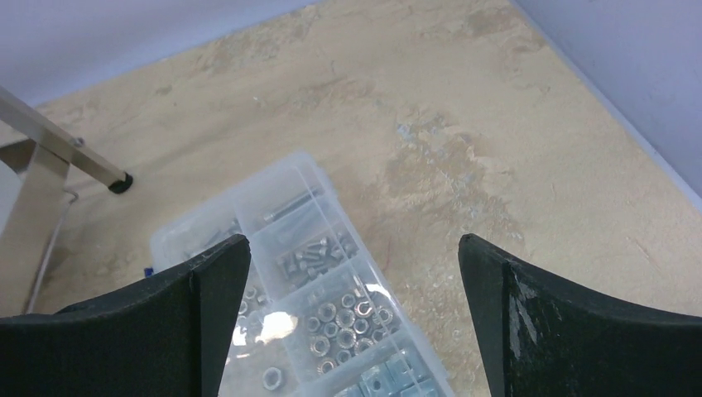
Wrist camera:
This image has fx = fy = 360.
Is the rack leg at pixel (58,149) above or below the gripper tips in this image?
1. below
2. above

2. above

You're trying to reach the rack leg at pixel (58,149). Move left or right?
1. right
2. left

2. left

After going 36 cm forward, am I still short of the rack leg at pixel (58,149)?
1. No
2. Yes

1. No

